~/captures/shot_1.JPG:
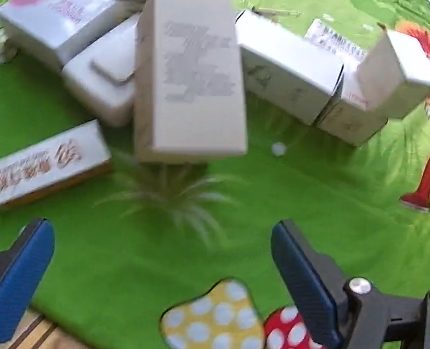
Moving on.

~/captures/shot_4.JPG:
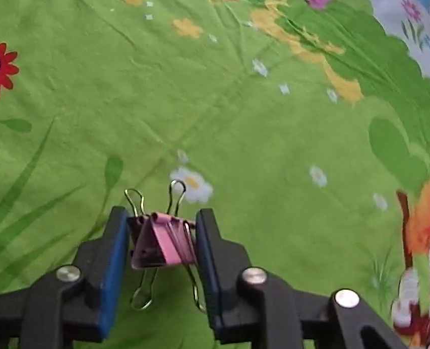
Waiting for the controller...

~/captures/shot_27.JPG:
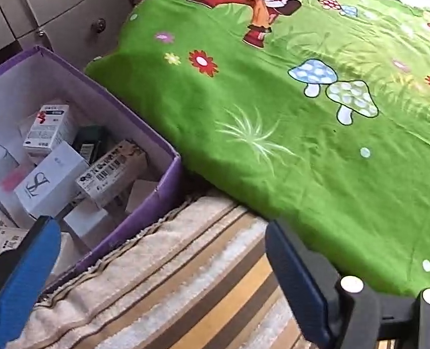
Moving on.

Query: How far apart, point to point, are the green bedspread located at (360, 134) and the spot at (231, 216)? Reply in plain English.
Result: A string stretched from the green bedspread located at (360, 134) to the spot at (231, 216) would measure 14.2 cm.
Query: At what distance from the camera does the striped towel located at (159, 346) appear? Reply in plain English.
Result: The camera is separated from the striped towel located at (159, 346) by 12.4 cm.
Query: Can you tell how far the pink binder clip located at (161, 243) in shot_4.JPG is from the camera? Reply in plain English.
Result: Looking through the camera, the pink binder clip located at (161, 243) in shot_4.JPG is about 11.3 cm away.
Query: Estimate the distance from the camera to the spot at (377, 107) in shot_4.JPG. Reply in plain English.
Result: From the lens, the spot at (377, 107) in shot_4.JPG is about 21.5 cm away.
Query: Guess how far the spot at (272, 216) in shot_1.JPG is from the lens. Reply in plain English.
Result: The z-distance from the camera to the spot at (272, 216) in shot_1.JPG is 19.8 cm.
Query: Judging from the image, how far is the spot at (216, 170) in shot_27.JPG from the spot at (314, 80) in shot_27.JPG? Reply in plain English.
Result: Measured point to point, the spot at (216, 170) in shot_27.JPG and the spot at (314, 80) in shot_27.JPG are 14.5 cm apart.
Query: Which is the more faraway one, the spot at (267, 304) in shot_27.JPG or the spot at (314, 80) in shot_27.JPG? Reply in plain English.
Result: Of the two, the spot at (267, 304) in shot_27.JPG and the spot at (314, 80) in shot_27.JPG, the farther is the spot at (314, 80) in shot_27.JPG.
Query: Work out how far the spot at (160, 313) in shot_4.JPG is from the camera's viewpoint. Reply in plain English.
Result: As far as I can tell, the spot at (160, 313) in shot_4.JPG is 12.0 cm from the camera.
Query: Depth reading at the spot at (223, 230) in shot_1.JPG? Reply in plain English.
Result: Along the camera's viewing axis, the spot at (223, 230) in shot_1.JPG is 19.0 cm out.
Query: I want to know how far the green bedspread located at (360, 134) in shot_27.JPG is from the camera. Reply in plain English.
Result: The distance from the camera to the green bedspread located at (360, 134) in shot_27.JPG is 25.9 cm.
